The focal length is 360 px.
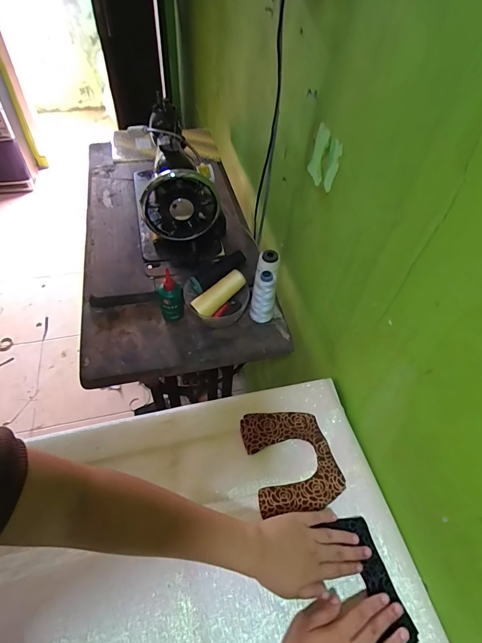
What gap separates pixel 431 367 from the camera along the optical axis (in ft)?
1.279

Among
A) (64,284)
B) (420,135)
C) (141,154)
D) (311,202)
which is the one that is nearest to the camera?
(420,135)

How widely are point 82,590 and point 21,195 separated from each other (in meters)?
2.198

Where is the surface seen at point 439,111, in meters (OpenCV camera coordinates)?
(0.182, -0.193, 0.326)

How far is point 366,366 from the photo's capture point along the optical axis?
0.522 meters

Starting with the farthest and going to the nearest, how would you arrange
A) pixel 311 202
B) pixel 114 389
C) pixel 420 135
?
pixel 114 389, pixel 311 202, pixel 420 135

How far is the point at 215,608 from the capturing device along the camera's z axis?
423 millimetres

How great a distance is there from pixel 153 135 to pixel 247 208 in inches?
13.05

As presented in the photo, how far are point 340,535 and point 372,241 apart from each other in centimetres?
37.2

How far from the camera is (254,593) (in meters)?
0.434

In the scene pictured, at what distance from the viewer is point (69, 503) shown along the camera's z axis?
0.972ft

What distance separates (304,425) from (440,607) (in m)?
0.263

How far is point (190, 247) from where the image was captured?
721 millimetres

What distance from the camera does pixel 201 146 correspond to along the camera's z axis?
112.4cm

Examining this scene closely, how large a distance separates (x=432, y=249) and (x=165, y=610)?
507 millimetres

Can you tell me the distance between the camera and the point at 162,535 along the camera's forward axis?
0.339m

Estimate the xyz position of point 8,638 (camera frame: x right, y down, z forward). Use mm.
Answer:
(-262, 358, 400)

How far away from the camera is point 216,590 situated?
0.434 metres

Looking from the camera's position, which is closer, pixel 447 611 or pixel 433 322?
pixel 433 322

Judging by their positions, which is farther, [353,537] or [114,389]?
[114,389]

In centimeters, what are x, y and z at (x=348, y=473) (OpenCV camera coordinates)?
(16.1, 22.7, 53.1)

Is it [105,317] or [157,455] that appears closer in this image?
[157,455]

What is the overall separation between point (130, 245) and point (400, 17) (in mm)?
618
